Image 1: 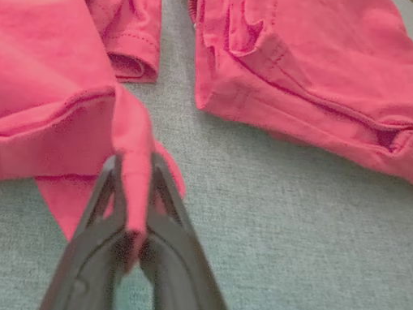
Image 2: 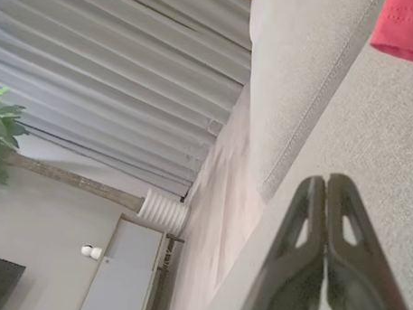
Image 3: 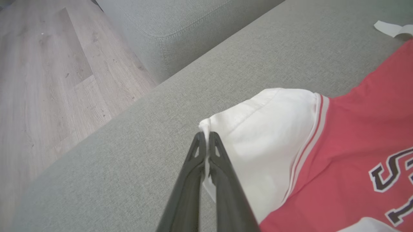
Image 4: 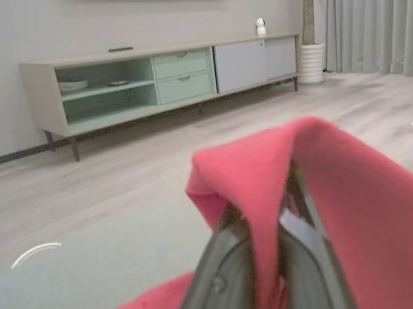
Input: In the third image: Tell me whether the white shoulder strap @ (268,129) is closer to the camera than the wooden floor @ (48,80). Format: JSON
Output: {"answer": true}
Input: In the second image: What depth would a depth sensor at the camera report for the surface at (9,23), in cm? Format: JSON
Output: {"answer_cm": 406.1}
